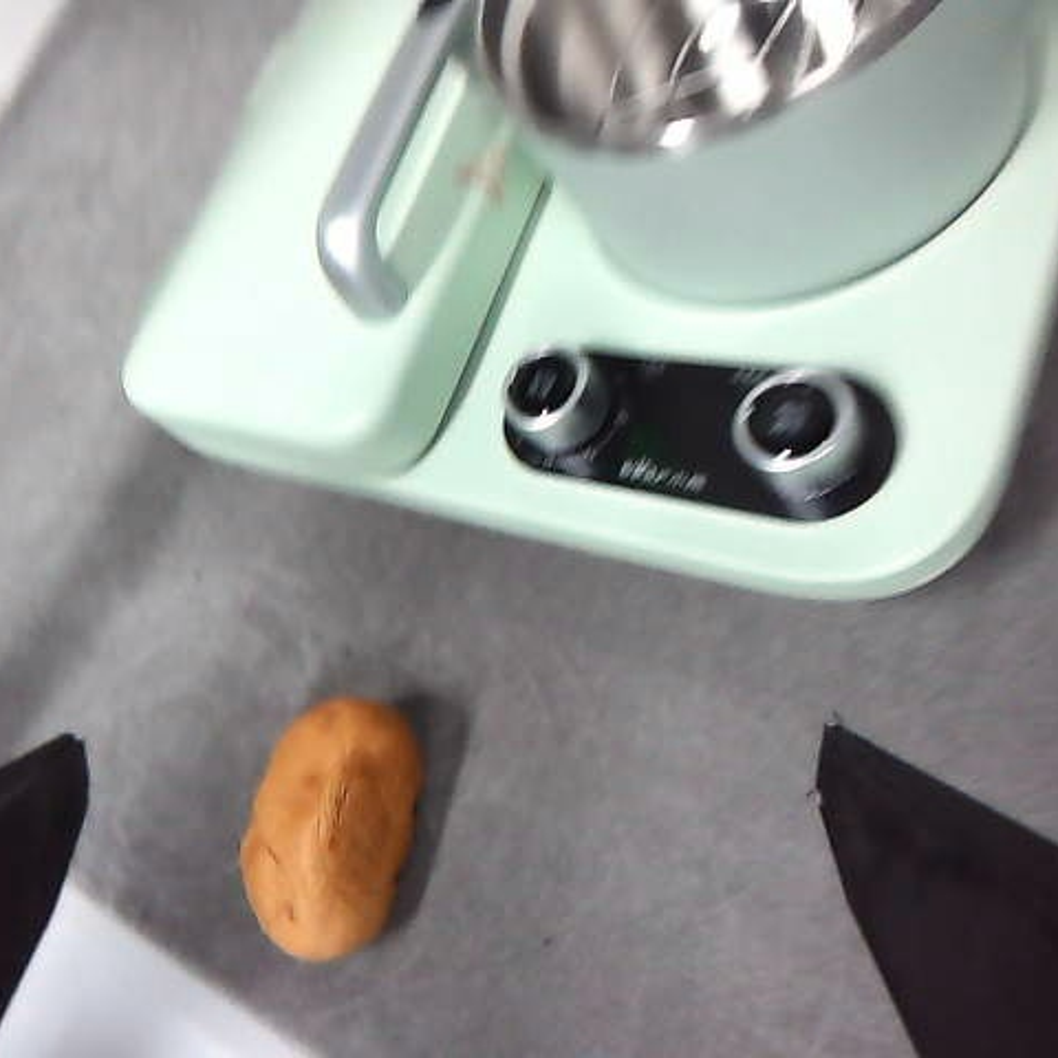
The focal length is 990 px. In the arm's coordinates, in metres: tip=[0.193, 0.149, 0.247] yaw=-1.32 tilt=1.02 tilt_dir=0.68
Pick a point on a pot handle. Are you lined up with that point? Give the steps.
Pot handle: pixel (358, 270)
Going straight down, the gripper lands at: (883, 954)
Error right in the image ≈ -0.106 m
Error up in the image ≈ 0.217 m
Image right, in the arm's axes = (cos(yaw), sin(yaw)) = (cos(-1.32), sin(-1.32)) = (0.248, -0.969)
Image up, in the arm's axes = (-sin(yaw), cos(yaw)) = (0.969, 0.248)
Move = error right × image right + error up × image up = -0.106 × (0.248, -0.969) + 0.217 × (0.969, 0.248) = (0.184, 0.157) m
Target = tip + move = (0.193, 0.149) + (0.184, 0.157) = (0.377, 0.306) m
Distance to move = √(0.184² + 0.157²) = 0.242 m
Lined up (within 0.02 m)? 0.242 ≥ 0.02, so no
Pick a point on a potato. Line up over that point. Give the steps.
Potato: pixel (329, 836)
Going straight down, the gripper lands at: (883, 954)
Error right in the image ≈ -0.163 m
Error up in the image ≈ 0.041 m
Image right, in the arm's axes = (cos(yaw), sin(yaw)) = (cos(-1.32), sin(-1.32)) = (0.248, -0.969)
Image up, in the arm's axes = (-sin(yaw), cos(yaw)) = (0.969, 0.248)
Move = error right × image right + error up × image up = -0.163 × (0.248, -0.969) + 0.041 × (0.969, 0.248) = (-0.001, 0.168) m
Target = tip + move = (0.193, 0.149) + (-0.001, 0.168) = (0.192, 0.317) m
Distance to move = √((-0.001)² + 0.168²) = 0.168 m
Lined up to begin with (within 0.02 m)? 0.168 ≥ 0.02, so no
